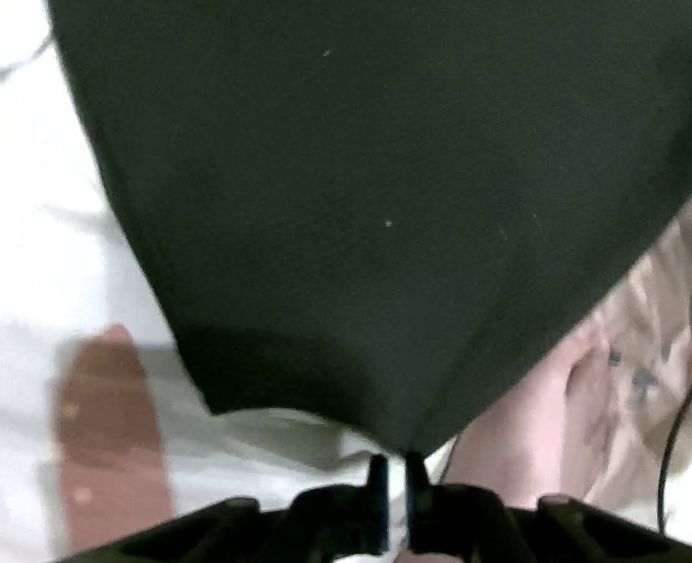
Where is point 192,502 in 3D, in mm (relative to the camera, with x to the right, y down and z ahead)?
(-57, 77, 147)

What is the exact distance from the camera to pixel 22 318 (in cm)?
12.5

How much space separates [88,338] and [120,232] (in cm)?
3.6

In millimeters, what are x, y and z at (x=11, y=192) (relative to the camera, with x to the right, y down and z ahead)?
(-110, -34, 122)

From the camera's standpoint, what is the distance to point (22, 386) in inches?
4.95

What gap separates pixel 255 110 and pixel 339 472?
0.429 ft

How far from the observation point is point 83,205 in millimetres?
132

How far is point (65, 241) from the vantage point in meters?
0.130

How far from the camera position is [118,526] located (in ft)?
0.450

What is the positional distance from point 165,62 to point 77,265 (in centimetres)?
6.7

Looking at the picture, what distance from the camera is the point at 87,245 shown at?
133 mm

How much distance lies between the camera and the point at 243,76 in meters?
0.124

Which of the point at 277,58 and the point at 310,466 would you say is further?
the point at 310,466

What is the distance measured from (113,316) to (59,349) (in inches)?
0.88

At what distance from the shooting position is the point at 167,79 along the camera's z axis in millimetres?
119

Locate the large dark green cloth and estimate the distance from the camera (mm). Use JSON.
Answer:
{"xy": [371, 165], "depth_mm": 140}

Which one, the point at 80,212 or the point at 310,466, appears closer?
the point at 80,212
